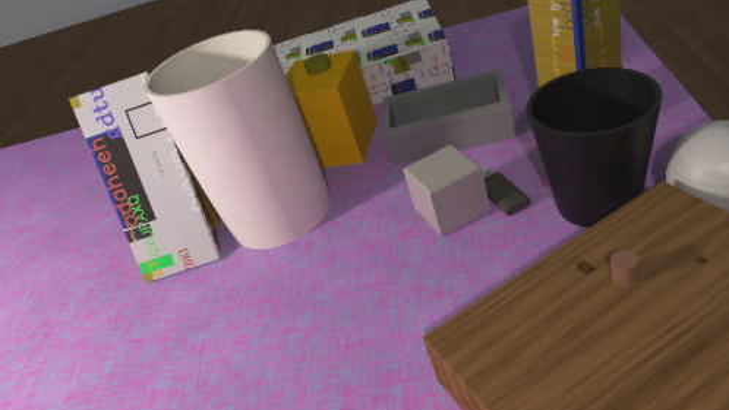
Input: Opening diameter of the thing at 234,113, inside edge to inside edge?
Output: 8.4 centimetres
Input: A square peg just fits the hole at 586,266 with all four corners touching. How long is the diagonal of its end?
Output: 0.9 centimetres
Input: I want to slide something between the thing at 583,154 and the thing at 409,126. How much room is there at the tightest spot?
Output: 7.1 centimetres
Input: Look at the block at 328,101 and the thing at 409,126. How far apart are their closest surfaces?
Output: 1.7 centimetres
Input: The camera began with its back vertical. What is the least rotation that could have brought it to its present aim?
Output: 36°
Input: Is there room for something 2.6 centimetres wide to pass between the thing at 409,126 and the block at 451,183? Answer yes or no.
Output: yes
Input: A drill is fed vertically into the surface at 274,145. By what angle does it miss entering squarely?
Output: 89°
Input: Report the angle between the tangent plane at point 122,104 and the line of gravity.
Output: 27°
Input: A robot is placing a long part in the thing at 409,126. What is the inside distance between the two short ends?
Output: 8.8 centimetres
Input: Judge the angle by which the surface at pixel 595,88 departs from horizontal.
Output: 81°
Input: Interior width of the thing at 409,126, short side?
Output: 4.7 centimetres
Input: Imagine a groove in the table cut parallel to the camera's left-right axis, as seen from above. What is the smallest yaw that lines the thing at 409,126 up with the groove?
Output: 2°
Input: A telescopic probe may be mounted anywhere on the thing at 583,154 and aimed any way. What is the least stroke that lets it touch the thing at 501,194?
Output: 1.5 centimetres
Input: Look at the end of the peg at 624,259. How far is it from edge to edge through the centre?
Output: 1.3 centimetres
